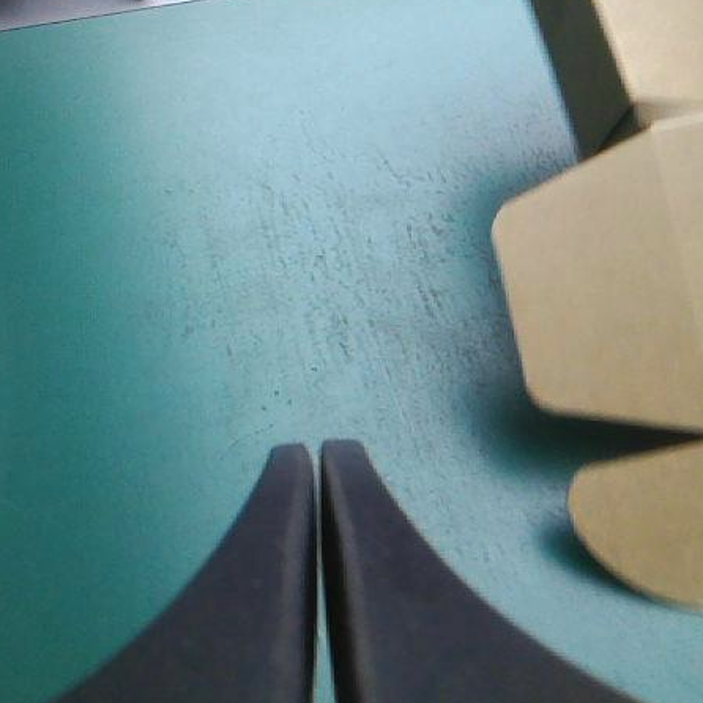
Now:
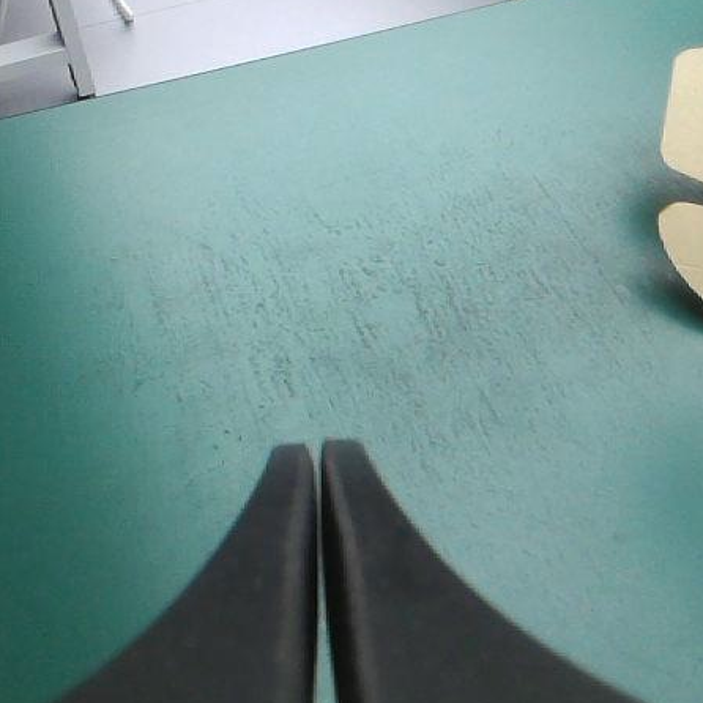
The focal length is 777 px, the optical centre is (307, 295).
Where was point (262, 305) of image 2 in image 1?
[321, 257]
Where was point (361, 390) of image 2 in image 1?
[421, 361]
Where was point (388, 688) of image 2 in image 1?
on the gripper
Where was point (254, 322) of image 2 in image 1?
[312, 276]
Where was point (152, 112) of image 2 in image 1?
[217, 29]
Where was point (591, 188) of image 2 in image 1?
hidden
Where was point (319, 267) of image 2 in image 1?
[385, 220]
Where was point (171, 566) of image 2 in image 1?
[211, 529]
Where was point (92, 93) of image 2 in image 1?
out of view
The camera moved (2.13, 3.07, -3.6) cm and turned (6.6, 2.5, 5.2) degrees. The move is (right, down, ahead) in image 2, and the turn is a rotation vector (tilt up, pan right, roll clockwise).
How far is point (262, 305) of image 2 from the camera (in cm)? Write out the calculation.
Match in image 1: (321, 257)
Lens distortion: small
With the camera's turn undone = (321, 257) rotated by (-6.6, -2.5, -5.2) degrees = (288, 347)
Parallax in y = 347 − 305 = 42 px
Pixels from centre = 347 − 295 = 52 px
Depth = (focal length × move down − pixels from centre × move ahead) ÷ parallax = (777 × 3.07 − 52 × (-3.6)) ÷ 42 = (2385.39 − (-187.2)) ÷ 42 = 2572.59 ÷ 42 = 61.3 cm
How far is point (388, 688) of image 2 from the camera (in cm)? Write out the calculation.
Match in image 1: it moves with the camera, so can't triangulate
Estimated depth ≈ 6.0 cm
